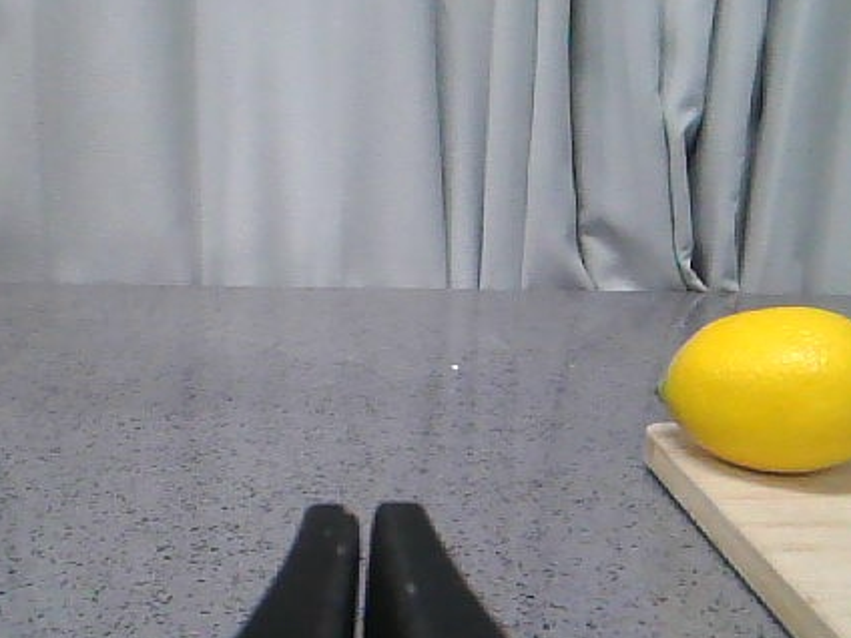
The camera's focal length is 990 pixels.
[request] How far does the arm still need to advance before the fingertips are even with the yellow lemon at [777, 388]?
[1] 15.6 cm
[2] 37.5 cm
[3] 24.2 cm
[4] 58.1 cm
[reply] [3]
[request] Which side of the fingers is the yellow lemon at [777, 388] on, and how far over?
[1] right: 16.0 cm
[2] left: 16.0 cm
[reply] [1]
